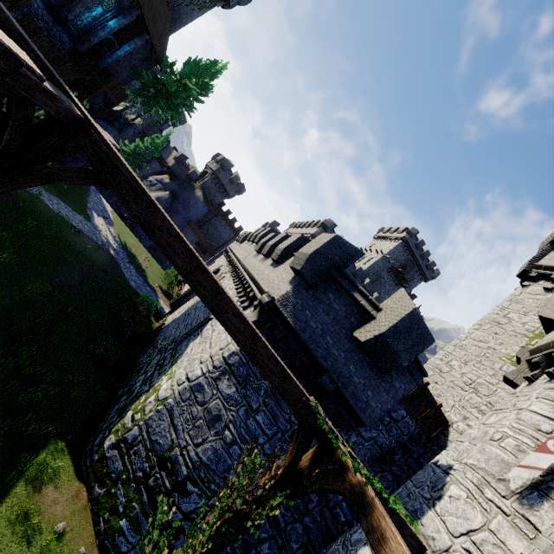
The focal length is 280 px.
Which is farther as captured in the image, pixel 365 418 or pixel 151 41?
pixel 151 41

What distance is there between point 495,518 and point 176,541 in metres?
8.68

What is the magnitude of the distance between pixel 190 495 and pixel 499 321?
14.7 m

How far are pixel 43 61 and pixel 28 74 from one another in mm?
1180

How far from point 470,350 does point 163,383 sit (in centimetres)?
1350

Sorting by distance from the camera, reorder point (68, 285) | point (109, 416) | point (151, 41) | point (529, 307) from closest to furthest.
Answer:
point (109, 416)
point (529, 307)
point (68, 285)
point (151, 41)

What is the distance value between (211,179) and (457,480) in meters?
50.9

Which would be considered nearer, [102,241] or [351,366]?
[351,366]

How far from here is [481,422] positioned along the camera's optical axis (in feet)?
27.4

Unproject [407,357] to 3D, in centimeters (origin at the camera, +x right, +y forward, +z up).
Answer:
(375, 796, -230)

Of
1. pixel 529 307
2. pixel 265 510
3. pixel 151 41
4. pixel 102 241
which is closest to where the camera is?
pixel 265 510

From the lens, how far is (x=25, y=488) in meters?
7.51

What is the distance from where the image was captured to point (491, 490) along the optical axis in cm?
584

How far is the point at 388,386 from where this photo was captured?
864 cm

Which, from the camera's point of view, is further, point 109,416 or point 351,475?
point 109,416

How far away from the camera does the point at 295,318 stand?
9.21m

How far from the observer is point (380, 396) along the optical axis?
8641 millimetres

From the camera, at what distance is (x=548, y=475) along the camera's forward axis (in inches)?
218

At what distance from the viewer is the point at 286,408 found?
8641 millimetres

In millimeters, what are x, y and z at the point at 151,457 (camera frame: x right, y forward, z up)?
(-3997, 8852, -5767)

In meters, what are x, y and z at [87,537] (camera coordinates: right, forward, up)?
(-5.51, 8.07, -7.58)

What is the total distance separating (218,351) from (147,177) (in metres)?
43.5

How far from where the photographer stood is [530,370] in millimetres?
9070
